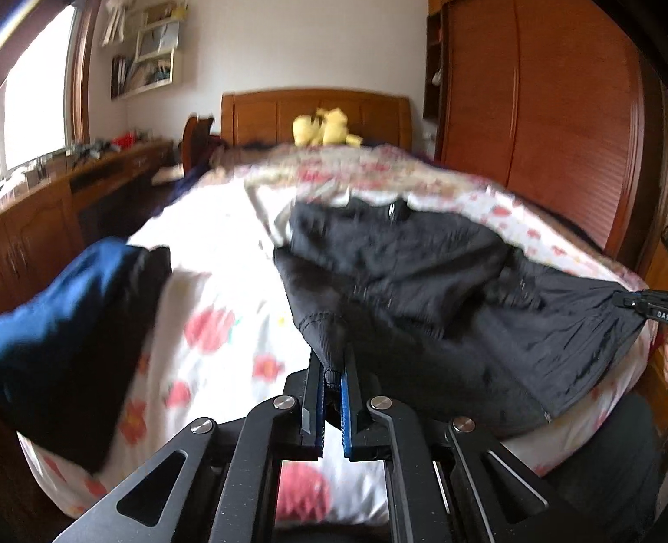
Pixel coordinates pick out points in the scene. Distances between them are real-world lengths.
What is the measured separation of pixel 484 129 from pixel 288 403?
162.6cm

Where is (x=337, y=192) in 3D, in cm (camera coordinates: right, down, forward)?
(1.4, -27.6, 91.0)

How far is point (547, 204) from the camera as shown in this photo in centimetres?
83.7

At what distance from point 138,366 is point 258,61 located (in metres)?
2.078

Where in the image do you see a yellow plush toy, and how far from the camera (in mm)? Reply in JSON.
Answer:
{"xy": [322, 128], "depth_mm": 1568}

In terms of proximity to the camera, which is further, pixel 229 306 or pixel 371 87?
pixel 371 87

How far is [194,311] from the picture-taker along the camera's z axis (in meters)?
0.315

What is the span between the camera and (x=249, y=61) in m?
1.448

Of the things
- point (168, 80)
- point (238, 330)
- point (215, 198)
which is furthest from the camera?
point (168, 80)

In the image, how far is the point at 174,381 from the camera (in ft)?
0.743

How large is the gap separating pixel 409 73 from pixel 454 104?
1.878 feet

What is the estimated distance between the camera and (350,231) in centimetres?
51.1

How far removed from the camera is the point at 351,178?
3.709 feet

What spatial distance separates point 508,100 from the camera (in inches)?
36.27

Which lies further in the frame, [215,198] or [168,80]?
[168,80]

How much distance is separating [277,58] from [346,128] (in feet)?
2.603

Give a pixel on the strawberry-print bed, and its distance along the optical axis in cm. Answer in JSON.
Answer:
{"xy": [220, 290], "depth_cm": 35.6}

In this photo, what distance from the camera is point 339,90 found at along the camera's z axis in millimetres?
1648

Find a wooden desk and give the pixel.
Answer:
[51,216]

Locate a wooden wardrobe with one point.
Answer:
(549, 116)

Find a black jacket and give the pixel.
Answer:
(442, 299)

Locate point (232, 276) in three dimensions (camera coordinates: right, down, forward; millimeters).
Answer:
(-151, 7, 384)
